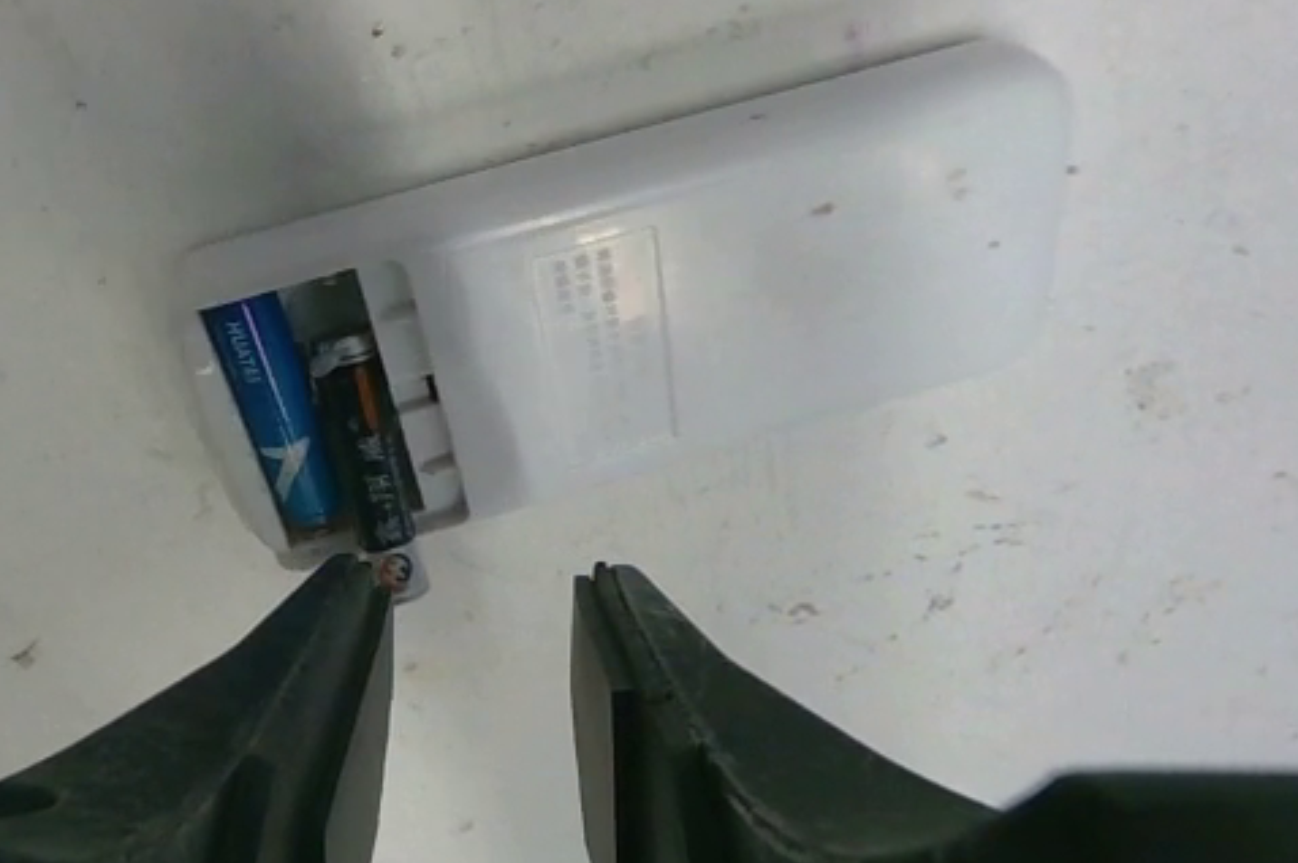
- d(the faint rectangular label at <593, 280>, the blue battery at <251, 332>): 47 mm
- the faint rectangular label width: 18 mm
